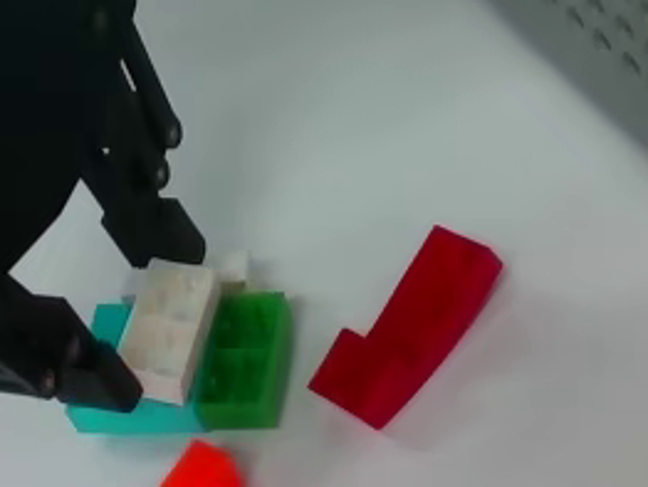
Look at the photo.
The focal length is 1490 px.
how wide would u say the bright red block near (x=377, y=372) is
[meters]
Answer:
approx. 0.016 m
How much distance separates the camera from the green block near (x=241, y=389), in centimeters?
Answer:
approx. 33.1 cm
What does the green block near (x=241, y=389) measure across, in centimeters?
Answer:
approx. 1.9 cm
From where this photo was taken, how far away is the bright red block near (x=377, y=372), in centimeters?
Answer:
approx. 31.8 cm
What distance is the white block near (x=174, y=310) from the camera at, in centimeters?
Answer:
approx. 34.0 cm
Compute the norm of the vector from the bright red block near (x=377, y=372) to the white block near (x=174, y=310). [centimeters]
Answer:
approx. 4.9 cm
